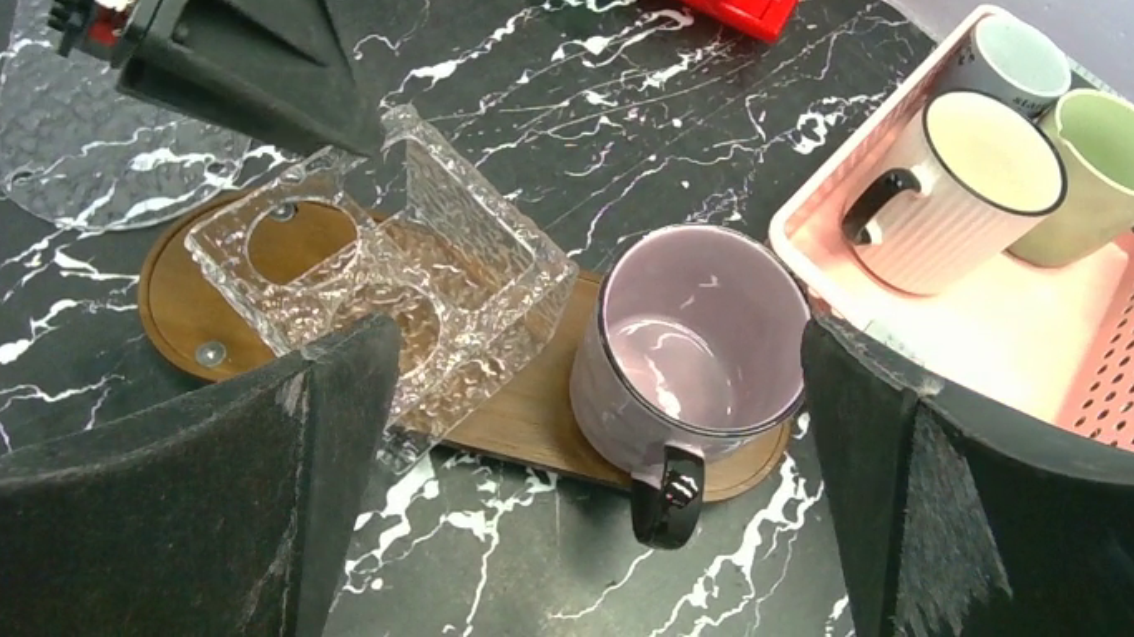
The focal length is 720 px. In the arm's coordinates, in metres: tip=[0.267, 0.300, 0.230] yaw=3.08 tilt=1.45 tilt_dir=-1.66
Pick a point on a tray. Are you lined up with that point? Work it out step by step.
Tray: at (522, 430)
Going straight down, the gripper lands at: (506, 538)
Error right in the picture ≈ 0.001 m
Error up in the picture ≈ 0.041 m
Picture right, in the arm's axes = (cos(yaw), sin(yaw)) = (cos(3.08), sin(3.08)) = (-0.998, 0.062)
Picture up, in the arm's axes = (-sin(yaw), cos(yaw)) = (-0.062, -0.998)
Move = error right × picture right + error up × picture up = 0.001 × (-0.998, 0.062) + 0.041 × (-0.062, -0.998) = (-0.004, -0.041) m
New position = tip + move = (0.267, 0.300) + (-0.004, -0.041) = (0.263, 0.259) m
Distance to move = √((-0.004)² + (-0.041)²) = 0.041 m
Lined up (within 0.02 m)? 0.041 ≥ 0.02, so no
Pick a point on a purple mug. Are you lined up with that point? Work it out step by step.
Purple mug: at (688, 372)
Going straight down, the gripper lands at: (506, 538)
Error right in the picture ≈ 0.079 m
Error up in the picture ≈ 0.073 m
Picture right, in the arm's axes = (cos(yaw), sin(yaw)) = (cos(3.08), sin(3.08)) = (-0.998, 0.062)
Picture up, in the arm's axes = (-sin(yaw), cos(yaw)) = (-0.062, -0.998)
Move = error right × picture right + error up × picture up = 0.079 × (-0.998, 0.062) + 0.073 × (-0.062, -0.998) = (-0.083, -0.068) m
New position = tip + move = (0.267, 0.300) + (-0.083, -0.068) = (0.184, 0.232) m
Distance to move = √((-0.083)² + (-0.068)²) = 0.107 m
Lined up (within 0.02 m)? 0.107 ≥ 0.02, so no
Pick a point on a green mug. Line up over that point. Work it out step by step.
Green mug: at (1123, 163)
Going straight down, the gripper lands at: (506, 538)
Error right in the picture ≈ 0.362 m
Error up in the picture ≈ 0.221 m
Picture right, in the arm's axes = (cos(yaw), sin(yaw)) = (cos(3.08), sin(3.08)) = (-0.998, 0.062)
Picture up, in the arm's axes = (-sin(yaw), cos(yaw)) = (-0.062, -0.998)
Move = error right × picture right + error up × picture up = 0.362 × (-0.998, 0.062) + 0.221 × (-0.062, -0.998) = (-0.375, -0.198) m
New position = tip + move = (0.267, 0.300) + (-0.375, -0.198) = (-0.108, 0.102) m
Distance to move = √((-0.375)² + (-0.198)²) = 0.424 m
Lined up before the move (within 0.02 m)? 0.424 ≥ 0.02, so no
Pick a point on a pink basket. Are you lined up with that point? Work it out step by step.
Pink basket: at (1075, 339)
Going straight down, the gripper lands at: (506, 538)
Error right in the picture ≈ 0.353 m
Error up in the picture ≈ 0.132 m
Picture right, in the arm's axes = (cos(yaw), sin(yaw)) = (cos(3.08), sin(3.08)) = (-0.998, 0.062)
Picture up, in the arm's axes = (-sin(yaw), cos(yaw)) = (-0.062, -0.998)
Move = error right × picture right + error up × picture up = 0.353 × (-0.998, 0.062) + 0.132 × (-0.062, -0.998) = (-0.360, -0.110) m
New position = tip + move = (0.267, 0.300) + (-0.360, -0.110) = (-0.093, 0.190) m
Distance to move = √((-0.360)² + (-0.110)²) = 0.376 m
Lined up (within 0.02 m)? 0.376 ≥ 0.02, so no
